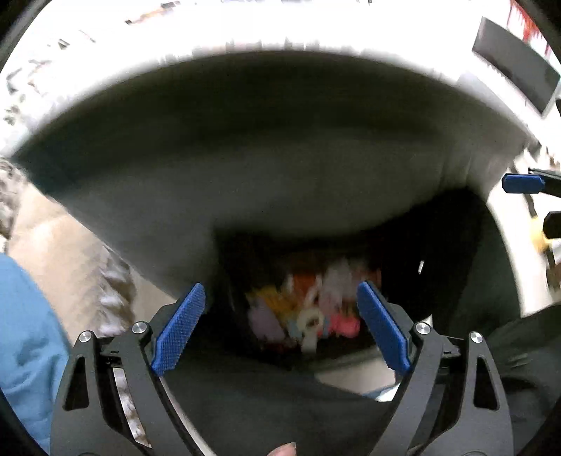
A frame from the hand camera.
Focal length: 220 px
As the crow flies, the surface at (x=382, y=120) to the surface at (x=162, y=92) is 0.169 m.
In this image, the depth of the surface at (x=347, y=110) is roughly 0.143 m.
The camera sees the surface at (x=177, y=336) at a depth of 0.078 m.
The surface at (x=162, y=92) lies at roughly 0.106 m from the camera.
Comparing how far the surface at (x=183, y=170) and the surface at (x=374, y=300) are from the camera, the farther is the surface at (x=183, y=170).
